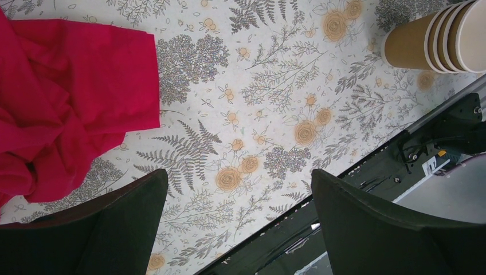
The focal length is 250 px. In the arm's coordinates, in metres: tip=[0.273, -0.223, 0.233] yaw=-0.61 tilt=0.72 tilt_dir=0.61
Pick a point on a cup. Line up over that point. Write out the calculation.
Cup: pixel (468, 28)
Going straight down, the gripper lands at: (197, 122)
Offset right in the picture ≈ 0.301 m
Offset up in the picture ≈ 0.120 m
Picture right, in the arm's axes = (cos(yaw), sin(yaw)) = (cos(-0.61), sin(-0.61)) = (0.820, -0.573)
Picture up, in the arm's axes = (-sin(yaw), cos(yaw)) = (0.573, 0.820)
Move = offset right × picture right + offset up × picture up = 0.301 × (0.820, -0.573) + 0.120 × (0.573, 0.820) = (0.316, -0.074) m
New position = tip + move = (0.273, -0.223) + (0.316, -0.074) = (0.589, -0.297) m
Distance to move = √(0.316² + (-0.074)²) = 0.325 m
Already lined up (within 0.02 m)? 0.325 ≥ 0.02, so no
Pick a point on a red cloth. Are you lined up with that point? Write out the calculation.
Red cloth: pixel (79, 71)
Going straight down, the gripper lands at: (197, 122)
Offset right in the picture ≈ -0.137 m
Offset up in the picture ≈ 0.068 m
Picture right, in the arm's axes = (cos(yaw), sin(yaw)) = (cos(-0.61), sin(-0.61)) = (0.820, -0.573)
Picture up, in the arm's axes = (-sin(yaw), cos(yaw)) = (0.573, 0.820)
Move = offset right × picture right + offset up × picture up = -0.137 × (0.820, -0.573) + 0.068 × (0.573, 0.820) = (-0.073, 0.134) m
New position = tip + move = (0.273, -0.223) + (-0.073, 0.134) = (0.200, -0.089) m
Distance to move = √((-0.073)² + 0.134²) = 0.153 m
Lined up (within 0.02 m)? 0.153 ≥ 0.02, so no
